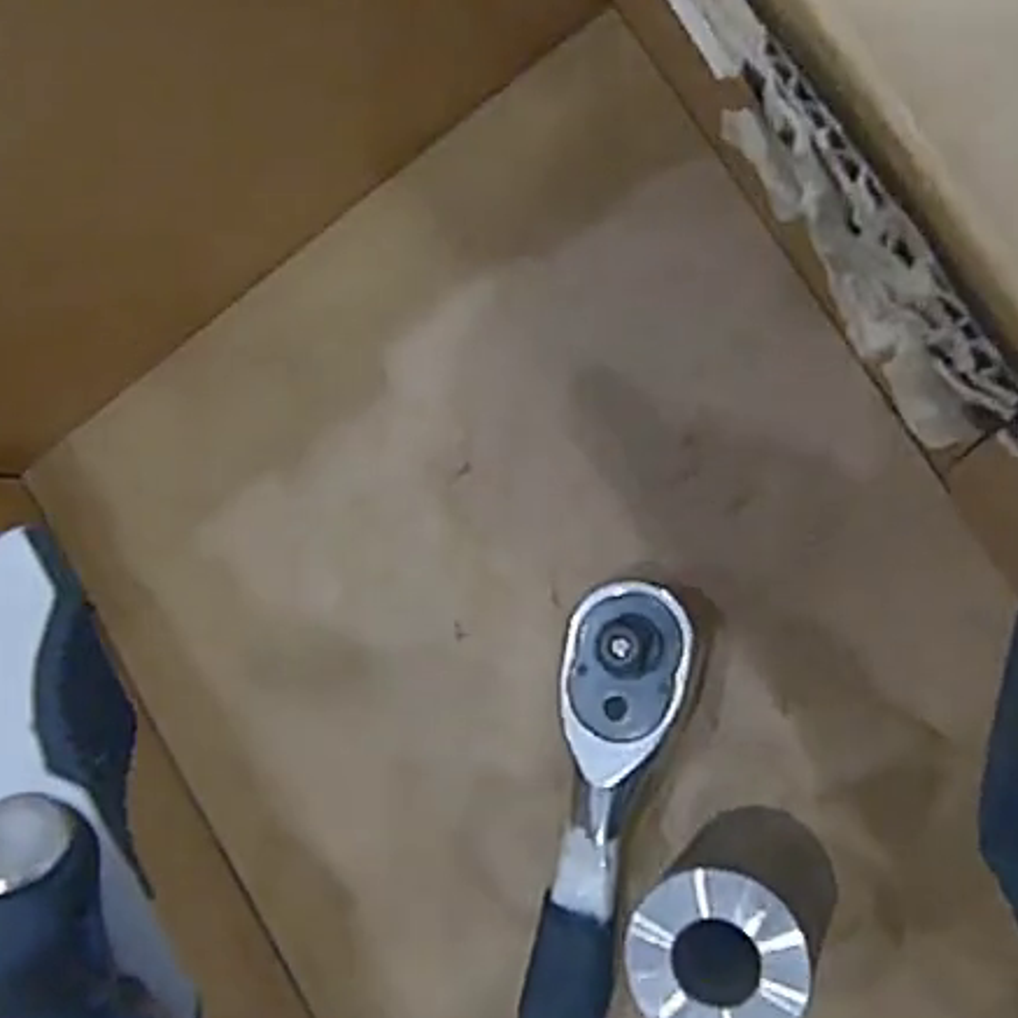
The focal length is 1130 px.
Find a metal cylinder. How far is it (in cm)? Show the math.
Position in the image: (723, 944)
Opposite edges: (664, 874), (812, 996)
Size in pixels = √((812 - 664)² + (996 - 874)²) = 192 px
Physical size ≈ 4.0 cm
Depth = focal length · physical size / size in pixels = 1130 · 4.0 / 192 = 23.5 cm
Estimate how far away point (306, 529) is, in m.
0.306
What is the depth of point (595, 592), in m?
0.261
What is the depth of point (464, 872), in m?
0.289
